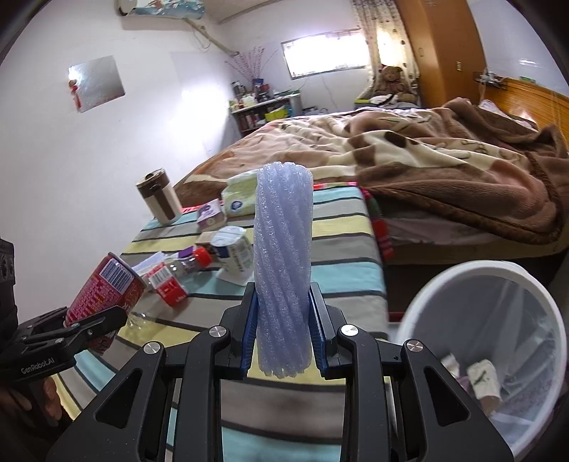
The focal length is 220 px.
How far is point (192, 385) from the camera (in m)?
0.049
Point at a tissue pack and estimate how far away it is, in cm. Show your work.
Pixel: (238, 195)
Edges: (237, 216), (240, 173)
Size in the image = sqrt((240 - 237)^2 + (216 - 173)^2) = 43 px
Physical size ≈ 8.7 cm
Distance = focal length * physical size / size in the image = 220 * 8.7 / 43 = 44.5 cm
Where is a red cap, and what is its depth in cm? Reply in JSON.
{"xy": [202, 256], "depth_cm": 29.9}
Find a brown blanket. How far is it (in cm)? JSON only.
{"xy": [426, 160], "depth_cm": 50.9}
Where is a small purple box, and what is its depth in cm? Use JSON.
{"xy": [210, 215], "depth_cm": 39.0}
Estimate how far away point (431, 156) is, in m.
0.502
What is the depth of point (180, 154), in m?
1.569
